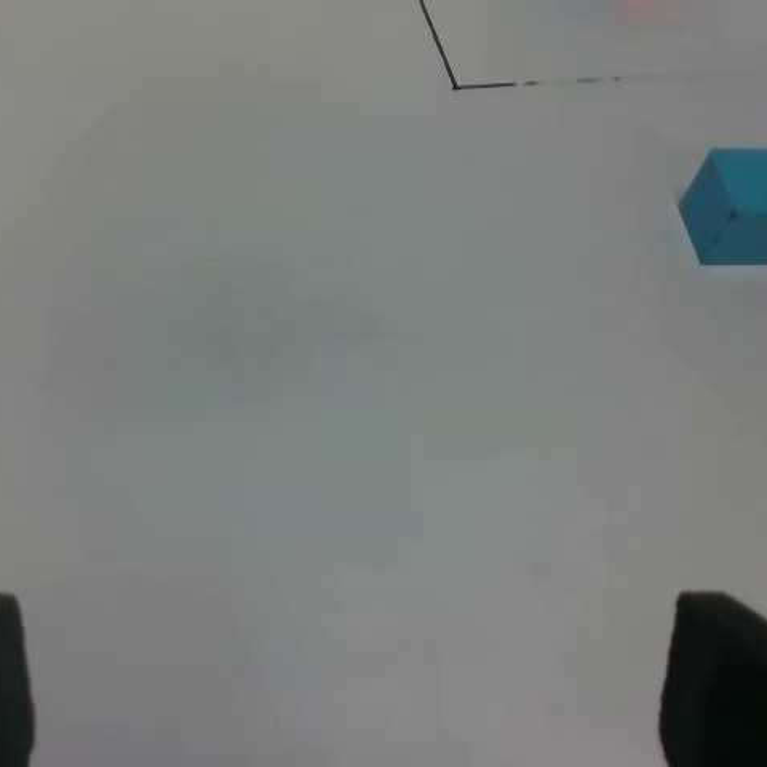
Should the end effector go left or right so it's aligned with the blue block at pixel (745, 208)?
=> right
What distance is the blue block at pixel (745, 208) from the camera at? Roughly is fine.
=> 401 millimeters
